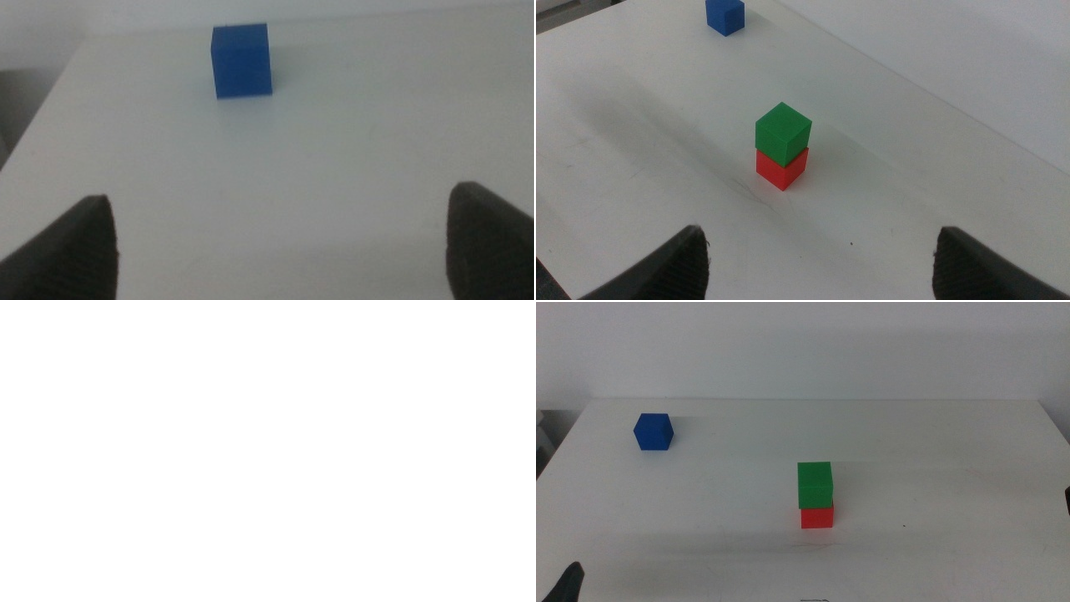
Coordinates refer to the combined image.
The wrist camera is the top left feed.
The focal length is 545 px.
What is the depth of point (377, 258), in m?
0.322
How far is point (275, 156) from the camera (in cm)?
41.7
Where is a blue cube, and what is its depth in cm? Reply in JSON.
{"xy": [244, 60], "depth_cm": 47.4}
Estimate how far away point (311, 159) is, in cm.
40.9
